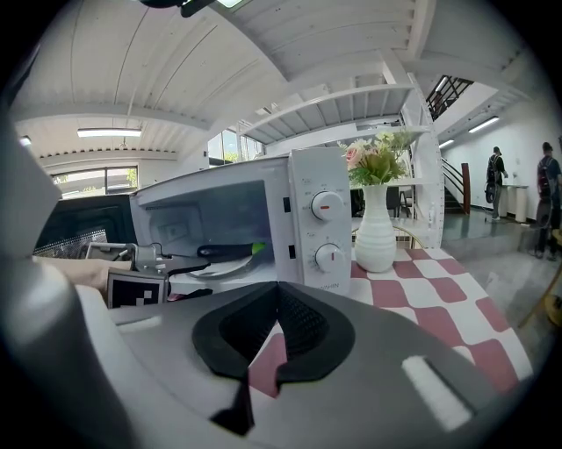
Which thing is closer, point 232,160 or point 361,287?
point 361,287

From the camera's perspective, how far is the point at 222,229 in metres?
0.47

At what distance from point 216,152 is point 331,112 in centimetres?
433.2

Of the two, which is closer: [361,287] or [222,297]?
[222,297]

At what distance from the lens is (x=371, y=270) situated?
260 millimetres

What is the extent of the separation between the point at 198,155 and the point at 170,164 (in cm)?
99.6

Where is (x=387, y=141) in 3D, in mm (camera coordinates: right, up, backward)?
(216, 156, -200)

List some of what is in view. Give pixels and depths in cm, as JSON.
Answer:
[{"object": "white vase", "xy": [375, 231], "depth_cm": 25.1}]

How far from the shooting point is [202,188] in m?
0.20

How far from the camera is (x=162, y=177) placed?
112.93 inches

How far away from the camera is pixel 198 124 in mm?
2147

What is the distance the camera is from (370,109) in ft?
3.31

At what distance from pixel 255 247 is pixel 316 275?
0.14 m

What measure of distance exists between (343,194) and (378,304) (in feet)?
0.64

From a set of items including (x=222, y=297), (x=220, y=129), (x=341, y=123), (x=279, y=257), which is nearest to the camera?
(x=222, y=297)

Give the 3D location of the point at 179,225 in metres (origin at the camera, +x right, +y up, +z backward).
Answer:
(-0.320, -0.020, -0.365)

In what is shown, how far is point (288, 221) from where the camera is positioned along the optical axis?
0.685ft

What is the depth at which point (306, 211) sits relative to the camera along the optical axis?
0.581 feet
